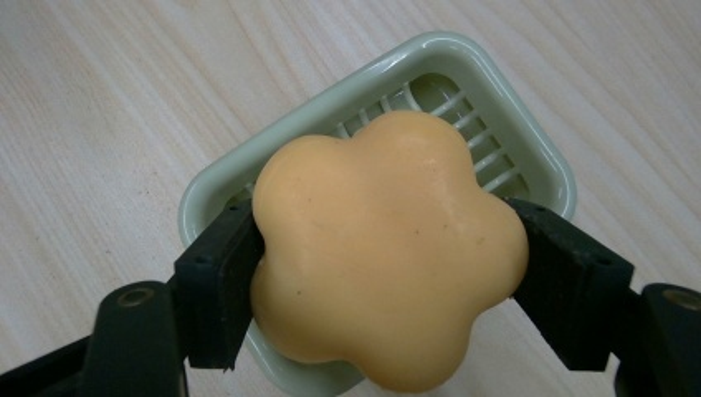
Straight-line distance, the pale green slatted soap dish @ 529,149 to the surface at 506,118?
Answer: 0.5 inches
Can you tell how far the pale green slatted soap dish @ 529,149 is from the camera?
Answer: 5.0 inches
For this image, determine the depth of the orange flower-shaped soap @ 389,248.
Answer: 2.8 inches
